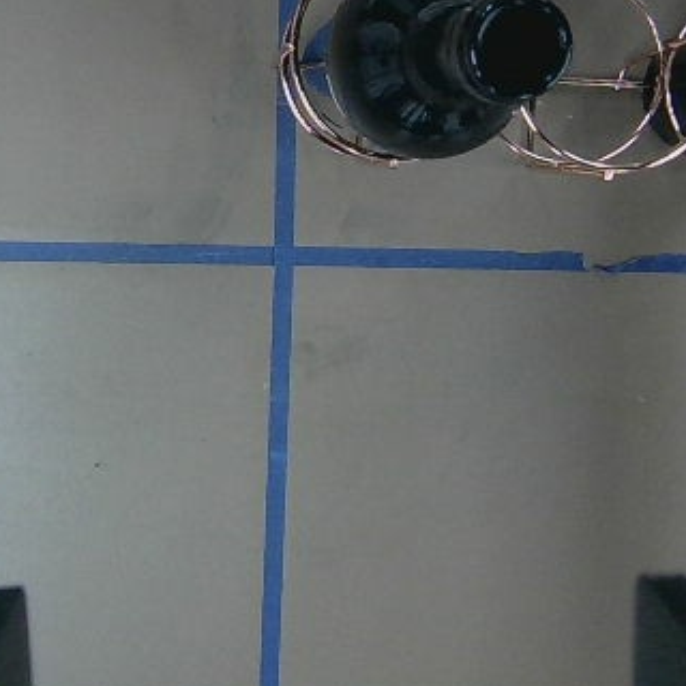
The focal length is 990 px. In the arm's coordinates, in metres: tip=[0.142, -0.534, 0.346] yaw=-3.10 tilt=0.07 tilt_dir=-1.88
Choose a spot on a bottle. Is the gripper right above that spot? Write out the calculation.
Bottle: at (440, 48)
Going straight down, the gripper lands at: (260, 334)
Offset right in the picture ≈ 0.043 m
Offset up in the picture ≈ 0.107 m
Picture right, in the arm's axes = (cos(yaw), sin(yaw)) = (cos(-3.10), sin(-3.10)) = (-0.999, -0.042)
Picture up, in the arm's axes = (-sin(yaw), cos(yaw)) = (0.042, -0.999)
Move = offset right * picture right + offset up * picture up = 0.043 * (-0.999, -0.042) + 0.107 * (0.042, -0.999) = (-0.038, -0.109) m
New position = tip + move = (0.142, -0.534) + (-0.038, -0.109) = (0.104, -0.643) m
Length of the move = sqrt((-0.038)^2 + (-0.109)^2) = 0.115 m
Lined up (within 0.02 m)? 0.115 >= 0.02, so no
